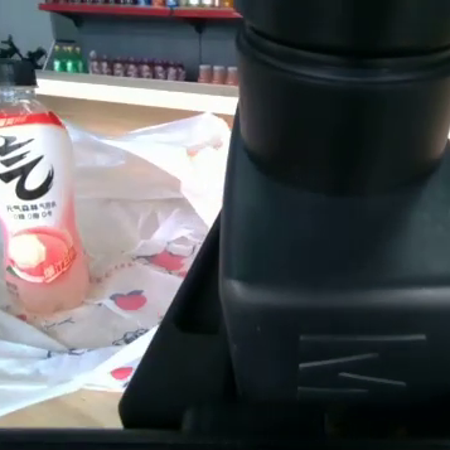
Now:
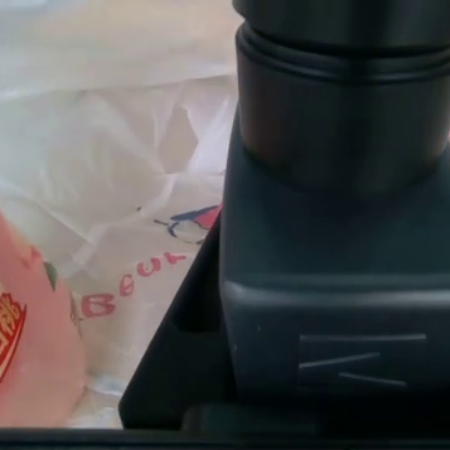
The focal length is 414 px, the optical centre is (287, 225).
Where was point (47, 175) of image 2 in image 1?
[85, 231]
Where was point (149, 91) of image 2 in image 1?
[141, 201]
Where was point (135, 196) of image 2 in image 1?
[122, 244]
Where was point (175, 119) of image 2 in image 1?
[151, 214]
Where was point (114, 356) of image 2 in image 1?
[93, 290]
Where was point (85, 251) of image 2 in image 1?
[93, 260]
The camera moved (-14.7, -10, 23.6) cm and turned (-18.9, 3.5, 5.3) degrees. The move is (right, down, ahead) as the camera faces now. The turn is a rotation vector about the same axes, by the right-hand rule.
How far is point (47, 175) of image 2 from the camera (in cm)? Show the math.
Match in image 1: (85, 231)
Lens distortion: small
With the camera's turn undone = (85, 231) rotated by (18.9, -3.5, -5.3) degrees = (38, 110)
Shift in y = 110 - 175 = -65 px
Pixels from centre = 110 - 225 = -115 px
Depth = (focal length * move down - pixels from centre * move ahead) / shift = (414 * (-10) - (-115) * 23.6) / (-65) = (-4140 - (-2714)) / (-65) = -1426 / (-65) = 21.9 cm
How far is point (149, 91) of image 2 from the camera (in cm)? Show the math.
Match in image 1: (141, 201)
Lens distortion: small
With the camera's turn undone = (141, 201) rotated by (18.9, -3.5, -5.3) degrees = (91, 70)
Shift in x = 91 - 149 = -58 px
Pixels from centre = 91 - 287 = -196 px
Depth = (focal length * move right - pixels from centre * move ahead) / shift = (414 * (-14.7) - (-196) * 23.6) / (-58) = (-6085.8 - (-4625.6)) / (-58) = -1460.2 / (-58) = 25.2 cm
